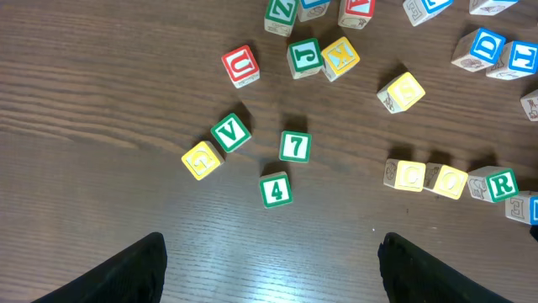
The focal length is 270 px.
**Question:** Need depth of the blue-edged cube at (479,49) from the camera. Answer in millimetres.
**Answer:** 280 millimetres

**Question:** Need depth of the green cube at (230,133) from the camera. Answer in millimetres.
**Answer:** 279 millimetres

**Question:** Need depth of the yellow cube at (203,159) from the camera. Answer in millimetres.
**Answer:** 280 millimetres

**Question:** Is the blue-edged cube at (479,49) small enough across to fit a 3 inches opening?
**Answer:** yep

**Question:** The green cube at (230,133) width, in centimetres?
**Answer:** 3.1 centimetres

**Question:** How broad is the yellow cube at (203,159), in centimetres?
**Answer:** 3.4 centimetres

